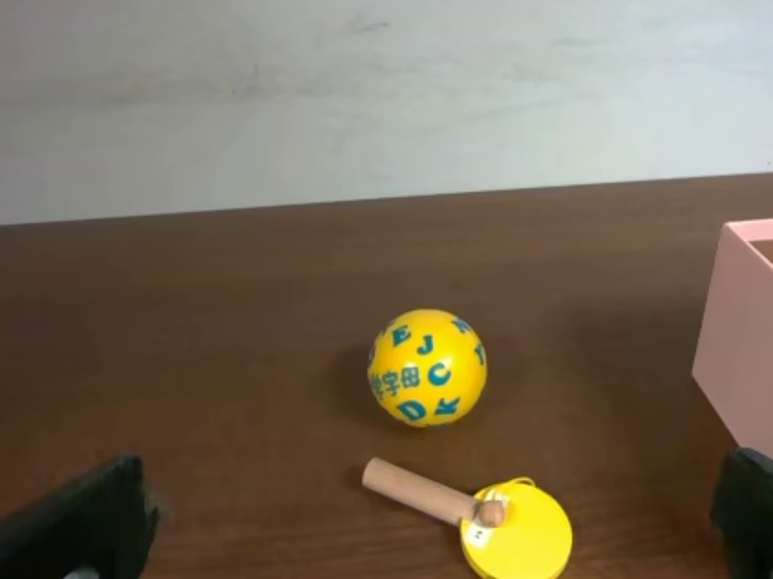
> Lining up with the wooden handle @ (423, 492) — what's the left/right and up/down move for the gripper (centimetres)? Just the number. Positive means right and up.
[-0.7, -14.5]
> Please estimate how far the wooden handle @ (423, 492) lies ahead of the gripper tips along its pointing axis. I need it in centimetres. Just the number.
13.6
